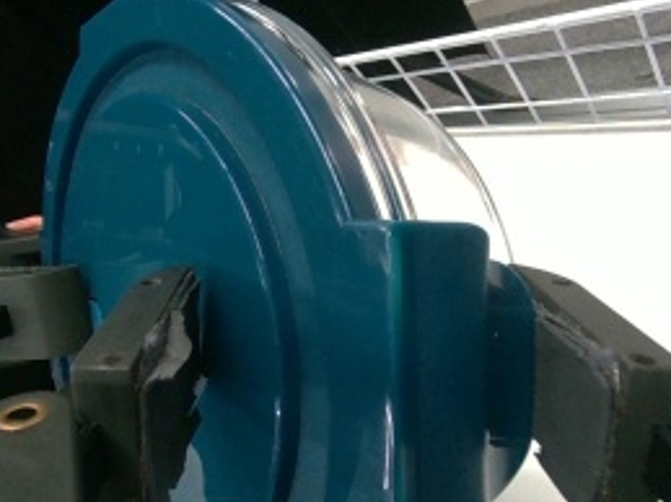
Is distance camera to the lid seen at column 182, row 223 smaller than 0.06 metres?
No.
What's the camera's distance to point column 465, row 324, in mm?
The camera is 70 millimetres from point column 465, row 324.
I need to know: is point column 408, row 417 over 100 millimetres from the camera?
No.
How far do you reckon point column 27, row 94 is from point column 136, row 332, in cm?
About 115.2 centimetres.
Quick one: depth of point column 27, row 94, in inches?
I'd say 40.7 inches.
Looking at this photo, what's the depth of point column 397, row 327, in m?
That's 0.066 metres.
